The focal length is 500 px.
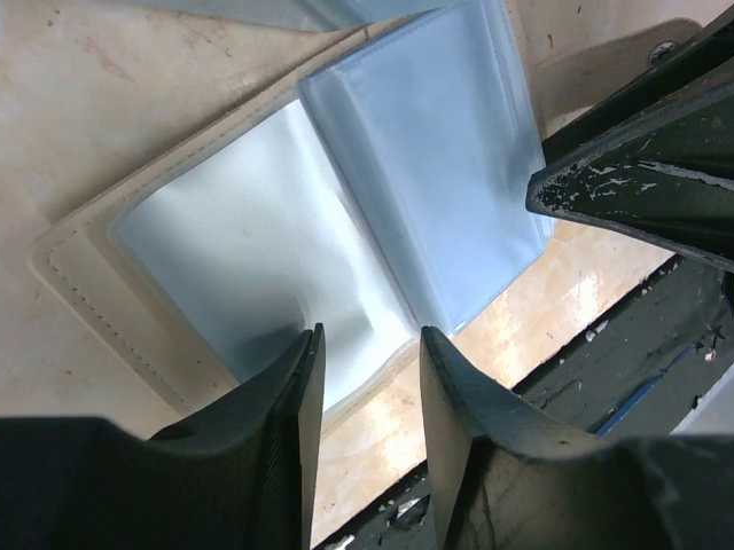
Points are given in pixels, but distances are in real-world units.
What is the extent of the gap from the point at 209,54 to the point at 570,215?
0.119 metres

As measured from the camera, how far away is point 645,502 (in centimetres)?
3.1

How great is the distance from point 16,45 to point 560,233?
0.193 m

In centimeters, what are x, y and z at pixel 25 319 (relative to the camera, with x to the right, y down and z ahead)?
(-7.9, 1.0, 11.4)

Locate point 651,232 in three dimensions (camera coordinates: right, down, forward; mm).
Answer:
(88, -13, 151)

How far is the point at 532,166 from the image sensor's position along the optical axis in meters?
0.178

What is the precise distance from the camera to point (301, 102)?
0.445 ft

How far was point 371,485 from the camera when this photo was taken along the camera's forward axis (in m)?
0.188

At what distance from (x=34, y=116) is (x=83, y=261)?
0.033 m

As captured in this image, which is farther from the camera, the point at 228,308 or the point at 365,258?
the point at 365,258

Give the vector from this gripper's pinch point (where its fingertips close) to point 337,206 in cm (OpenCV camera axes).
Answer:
(-1.0, -4.0, 0.1)

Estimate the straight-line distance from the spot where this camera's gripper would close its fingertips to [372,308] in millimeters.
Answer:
19

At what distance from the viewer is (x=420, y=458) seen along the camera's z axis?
200 millimetres

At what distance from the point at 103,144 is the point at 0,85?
21 millimetres

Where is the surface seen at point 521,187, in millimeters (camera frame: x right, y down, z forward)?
(55, -31, 177)

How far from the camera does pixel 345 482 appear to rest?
181mm

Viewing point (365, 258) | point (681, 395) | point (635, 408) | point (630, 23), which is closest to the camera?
point (365, 258)

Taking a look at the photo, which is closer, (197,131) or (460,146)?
(197,131)

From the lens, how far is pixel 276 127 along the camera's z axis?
13.4cm

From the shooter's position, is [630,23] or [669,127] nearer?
[669,127]

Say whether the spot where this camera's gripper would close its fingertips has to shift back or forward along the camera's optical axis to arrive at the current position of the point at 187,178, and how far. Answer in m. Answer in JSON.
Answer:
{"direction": "back", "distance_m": 0.024}

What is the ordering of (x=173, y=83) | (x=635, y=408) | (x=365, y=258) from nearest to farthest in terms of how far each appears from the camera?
(x=173, y=83) < (x=365, y=258) < (x=635, y=408)

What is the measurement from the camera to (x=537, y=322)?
0.717 feet

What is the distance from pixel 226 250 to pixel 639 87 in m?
0.140

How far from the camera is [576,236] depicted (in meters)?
0.218

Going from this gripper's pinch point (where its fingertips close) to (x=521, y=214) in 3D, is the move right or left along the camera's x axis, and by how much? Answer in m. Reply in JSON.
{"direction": "right", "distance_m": 0.055}

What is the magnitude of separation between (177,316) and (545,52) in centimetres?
15.7
